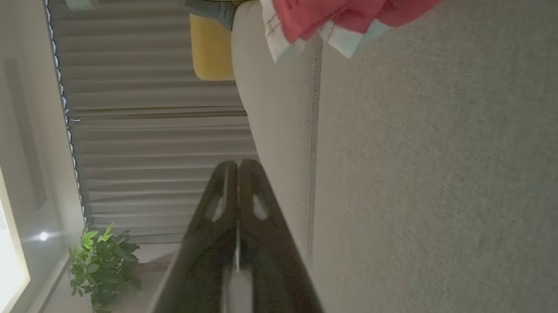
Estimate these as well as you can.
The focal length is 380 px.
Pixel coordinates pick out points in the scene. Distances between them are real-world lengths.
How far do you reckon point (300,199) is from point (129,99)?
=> roughly 3.53 meters
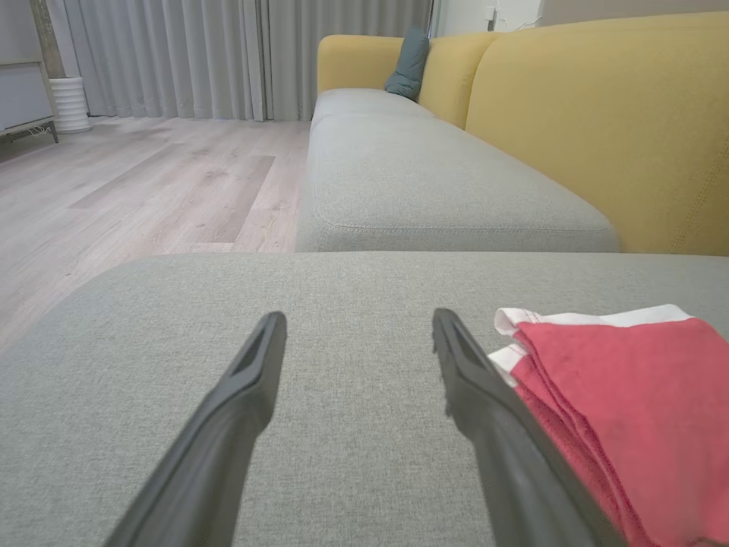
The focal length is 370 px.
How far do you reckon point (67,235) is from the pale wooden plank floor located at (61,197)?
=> roughly 0.48 meters
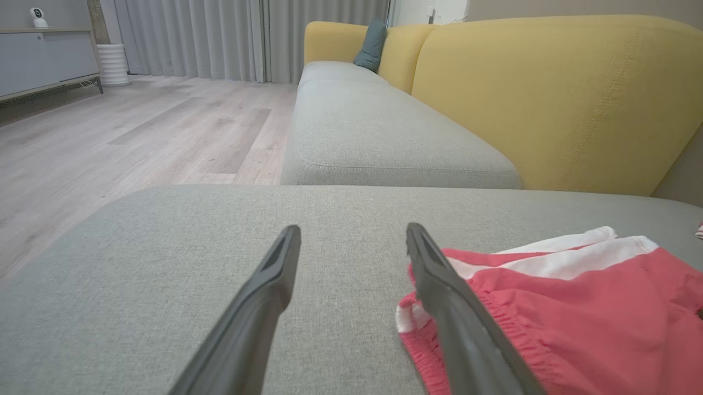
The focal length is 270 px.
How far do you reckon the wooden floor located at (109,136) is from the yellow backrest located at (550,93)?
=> roughly 1.98 meters
